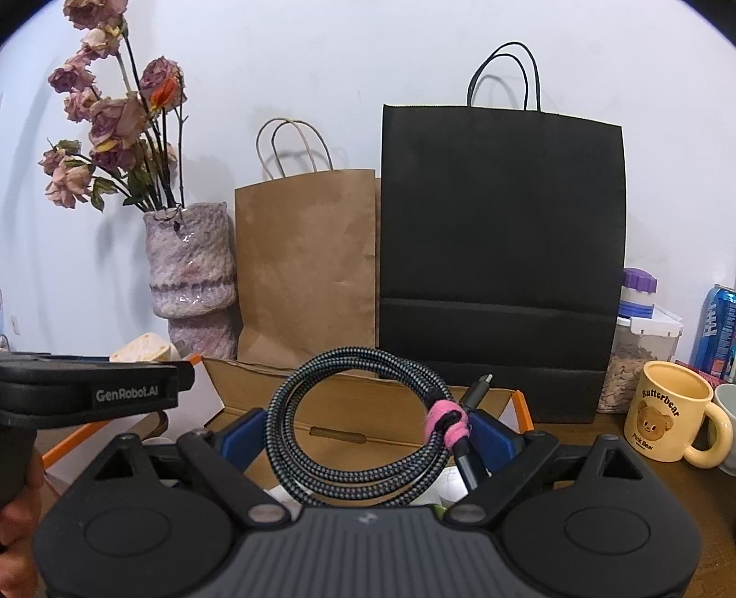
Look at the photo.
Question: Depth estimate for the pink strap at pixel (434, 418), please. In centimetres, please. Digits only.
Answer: 13.5

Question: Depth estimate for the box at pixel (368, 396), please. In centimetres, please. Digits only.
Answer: 31.1

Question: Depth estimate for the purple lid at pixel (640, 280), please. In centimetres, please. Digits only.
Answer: 28.0

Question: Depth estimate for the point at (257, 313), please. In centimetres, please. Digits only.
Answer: 45.4

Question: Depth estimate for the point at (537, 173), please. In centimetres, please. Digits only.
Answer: 27.2

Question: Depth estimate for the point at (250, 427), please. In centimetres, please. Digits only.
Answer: 12.0

